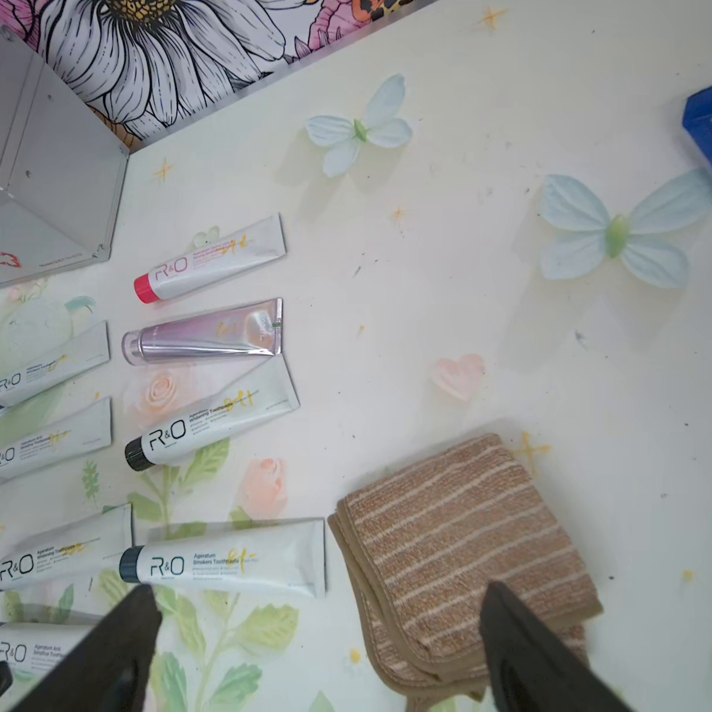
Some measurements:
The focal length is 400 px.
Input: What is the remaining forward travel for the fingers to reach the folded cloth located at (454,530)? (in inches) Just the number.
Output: 4.8
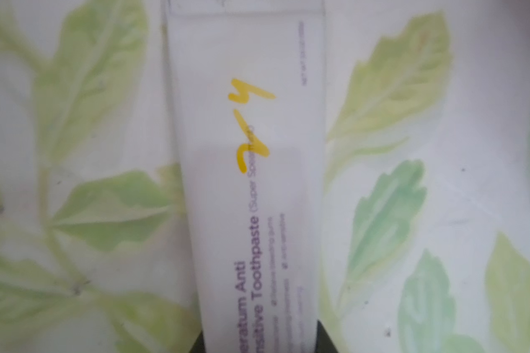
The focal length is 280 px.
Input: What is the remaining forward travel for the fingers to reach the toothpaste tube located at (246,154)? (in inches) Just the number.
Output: 0.7
